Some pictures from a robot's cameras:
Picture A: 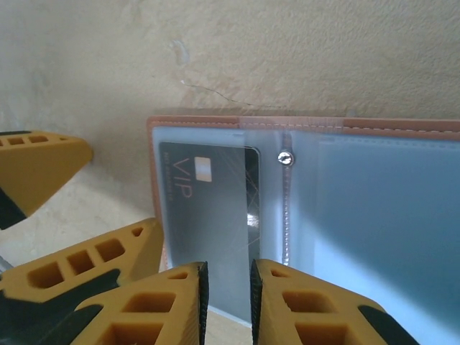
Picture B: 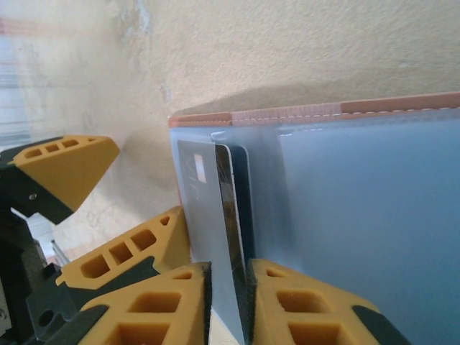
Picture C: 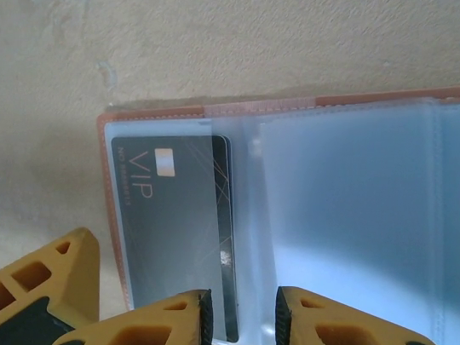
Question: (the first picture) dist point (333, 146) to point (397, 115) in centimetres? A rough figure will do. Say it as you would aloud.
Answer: two centimetres

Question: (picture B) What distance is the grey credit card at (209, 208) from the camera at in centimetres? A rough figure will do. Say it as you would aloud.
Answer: twelve centimetres

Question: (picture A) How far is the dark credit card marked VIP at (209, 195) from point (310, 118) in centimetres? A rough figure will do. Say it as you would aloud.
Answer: six centimetres

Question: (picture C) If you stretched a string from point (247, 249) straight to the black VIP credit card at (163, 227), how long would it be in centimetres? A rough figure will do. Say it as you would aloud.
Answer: four centimetres

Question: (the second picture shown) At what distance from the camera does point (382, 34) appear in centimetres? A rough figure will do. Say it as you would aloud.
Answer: seven centimetres

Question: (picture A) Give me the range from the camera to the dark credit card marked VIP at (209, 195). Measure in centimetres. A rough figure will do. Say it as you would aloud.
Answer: thirteen centimetres

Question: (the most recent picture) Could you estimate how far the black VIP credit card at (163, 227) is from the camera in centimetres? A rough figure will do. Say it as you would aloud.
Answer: fourteen centimetres

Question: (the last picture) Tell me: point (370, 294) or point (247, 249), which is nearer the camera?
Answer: point (370, 294)

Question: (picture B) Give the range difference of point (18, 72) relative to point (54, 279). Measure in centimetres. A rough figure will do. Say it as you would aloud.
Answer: thirty-nine centimetres

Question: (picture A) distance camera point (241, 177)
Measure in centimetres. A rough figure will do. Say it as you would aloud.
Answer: twelve centimetres

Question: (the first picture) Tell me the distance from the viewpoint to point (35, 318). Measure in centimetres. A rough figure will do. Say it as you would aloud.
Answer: nine centimetres

